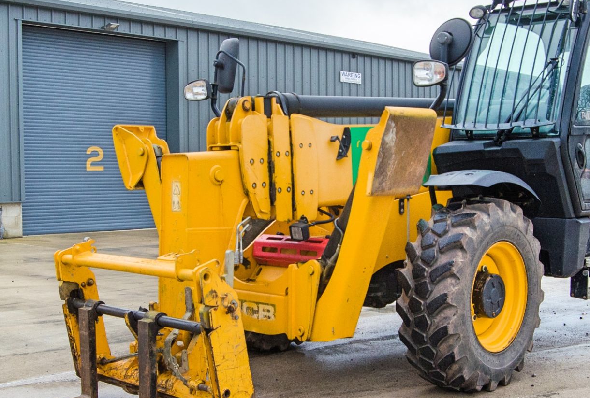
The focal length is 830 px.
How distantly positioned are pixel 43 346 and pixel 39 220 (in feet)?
38.2

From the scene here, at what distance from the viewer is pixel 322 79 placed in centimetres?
2296

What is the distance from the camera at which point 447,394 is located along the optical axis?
534 centimetres

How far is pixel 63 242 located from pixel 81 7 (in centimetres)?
521

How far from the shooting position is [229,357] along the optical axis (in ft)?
14.3

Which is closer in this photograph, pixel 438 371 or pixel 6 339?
pixel 438 371

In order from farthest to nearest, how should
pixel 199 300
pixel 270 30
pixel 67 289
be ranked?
pixel 270 30 → pixel 67 289 → pixel 199 300

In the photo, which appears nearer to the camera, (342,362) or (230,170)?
(230,170)

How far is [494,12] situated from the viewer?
662cm

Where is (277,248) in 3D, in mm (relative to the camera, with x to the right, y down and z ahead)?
(-120, 351, 5847)

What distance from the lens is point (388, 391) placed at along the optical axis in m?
5.48

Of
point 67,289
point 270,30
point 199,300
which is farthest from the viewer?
point 270,30

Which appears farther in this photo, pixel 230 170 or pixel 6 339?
pixel 6 339

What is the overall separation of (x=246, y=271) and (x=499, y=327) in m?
1.78

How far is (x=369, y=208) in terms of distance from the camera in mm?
5122

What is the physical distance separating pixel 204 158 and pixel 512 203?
239 centimetres

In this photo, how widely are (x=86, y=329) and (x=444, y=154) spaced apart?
9.71 ft

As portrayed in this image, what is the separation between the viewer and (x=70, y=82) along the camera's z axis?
61.6ft

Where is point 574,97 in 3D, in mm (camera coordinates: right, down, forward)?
(2019, -732, 6036)

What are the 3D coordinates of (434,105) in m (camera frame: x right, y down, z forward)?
(0.99, -0.67, 5.96)

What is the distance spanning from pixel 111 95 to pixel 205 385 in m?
15.8

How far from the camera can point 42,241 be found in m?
16.8

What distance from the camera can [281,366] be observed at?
627cm
